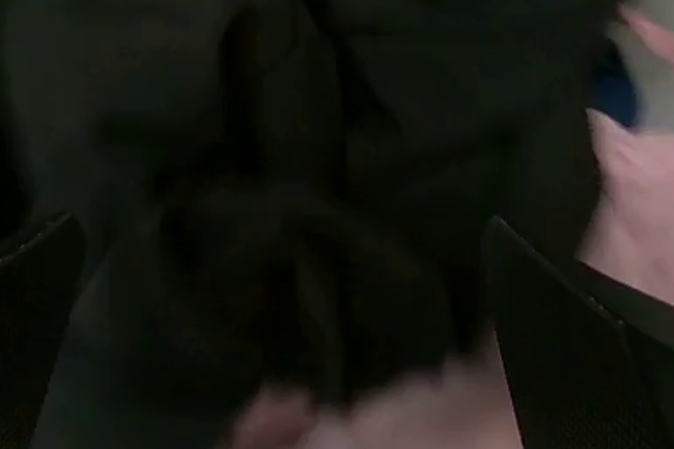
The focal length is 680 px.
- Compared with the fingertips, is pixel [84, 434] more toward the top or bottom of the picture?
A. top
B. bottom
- B
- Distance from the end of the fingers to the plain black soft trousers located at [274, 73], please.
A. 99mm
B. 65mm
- B
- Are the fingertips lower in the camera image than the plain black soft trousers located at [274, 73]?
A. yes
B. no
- A
